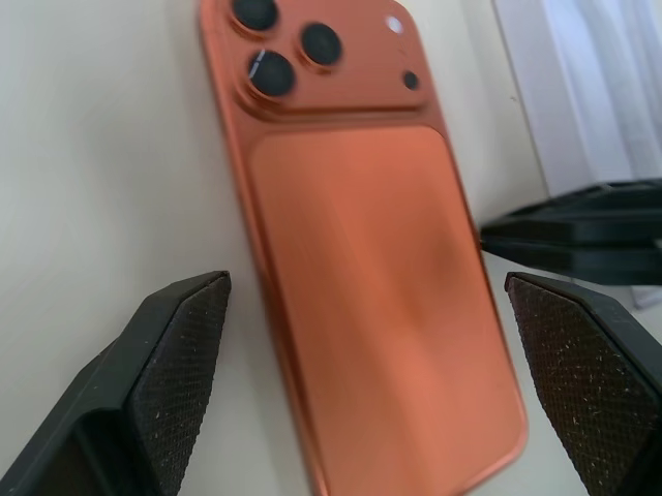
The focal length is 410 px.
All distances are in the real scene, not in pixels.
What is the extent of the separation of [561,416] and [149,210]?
9.7cm

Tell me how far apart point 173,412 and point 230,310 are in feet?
0.113

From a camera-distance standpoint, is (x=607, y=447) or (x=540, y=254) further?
(x=540, y=254)

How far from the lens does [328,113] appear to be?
109 mm

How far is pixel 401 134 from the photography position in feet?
0.403

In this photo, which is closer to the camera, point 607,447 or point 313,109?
point 607,447

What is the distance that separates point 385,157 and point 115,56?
0.073 meters

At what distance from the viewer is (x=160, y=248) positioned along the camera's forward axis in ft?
0.309

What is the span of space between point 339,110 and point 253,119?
2.5 cm

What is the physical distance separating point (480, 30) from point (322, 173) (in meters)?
0.117

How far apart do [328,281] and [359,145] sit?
0.132 feet

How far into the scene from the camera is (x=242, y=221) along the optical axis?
0.341 ft

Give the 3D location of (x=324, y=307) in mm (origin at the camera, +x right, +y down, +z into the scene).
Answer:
(-2, 14, 99)

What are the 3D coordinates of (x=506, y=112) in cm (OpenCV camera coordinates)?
(7.4, -5.8, 17.1)

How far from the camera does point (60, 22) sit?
9.0 centimetres

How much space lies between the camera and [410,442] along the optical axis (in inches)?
4.13

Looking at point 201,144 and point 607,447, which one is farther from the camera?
point 201,144

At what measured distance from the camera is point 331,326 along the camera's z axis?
3.90 inches

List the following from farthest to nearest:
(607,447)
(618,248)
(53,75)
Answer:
(618,248), (53,75), (607,447)

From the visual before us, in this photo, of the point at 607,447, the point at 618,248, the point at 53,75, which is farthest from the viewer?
the point at 618,248

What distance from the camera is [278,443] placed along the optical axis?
0.098 meters

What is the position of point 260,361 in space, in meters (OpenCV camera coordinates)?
(-0.017, 0.028, 0.100)

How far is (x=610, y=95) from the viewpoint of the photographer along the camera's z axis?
20.6 cm
